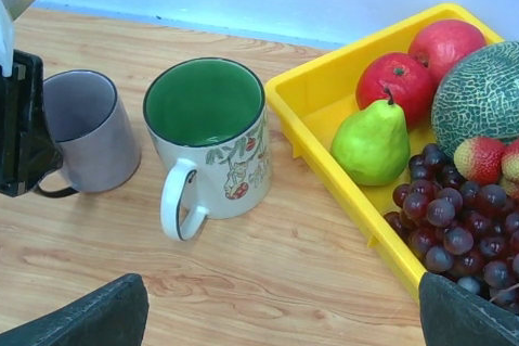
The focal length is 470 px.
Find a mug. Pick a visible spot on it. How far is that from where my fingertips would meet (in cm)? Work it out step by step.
Where the fingertips would meet: pixel (265, 287), depth ≈ 14.9 cm
Mug: pixel (204, 111), depth ≈ 42.7 cm
Forward = object depth - fingertip depth = 42.7 - 14.9 = 27.8 cm
Right of the fingertips ≈ -6.8 cm
Down from the fingertips ≈ -12.7 cm
Straight-line distance = √(forward² + right² + down²) = √(27.8² + (-6.8)² + (-12.7)²) = 31.3 cm
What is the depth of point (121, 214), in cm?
46.1
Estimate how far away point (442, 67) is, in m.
0.46
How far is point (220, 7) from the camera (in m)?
0.60
